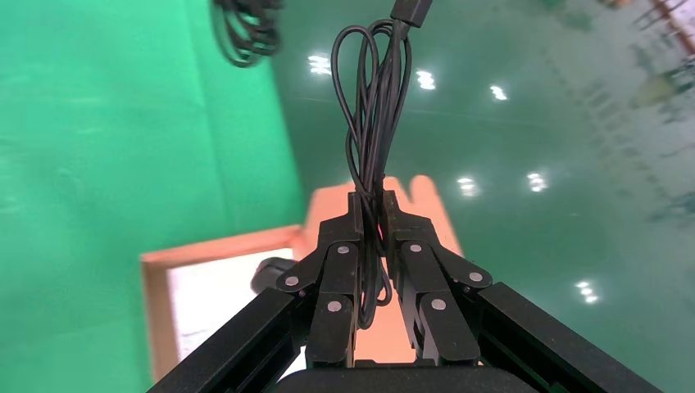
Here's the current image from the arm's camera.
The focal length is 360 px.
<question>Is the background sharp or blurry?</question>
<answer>Fairly blurry</answer>
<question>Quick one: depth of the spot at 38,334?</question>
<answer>approximately 13.1 inches</answer>
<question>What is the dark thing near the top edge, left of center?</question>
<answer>It looks like a coiled bundle of dark cable, partly cut off by the edge of the photo.</answer>
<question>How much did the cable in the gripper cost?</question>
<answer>The photo can't tell us that.</answer>
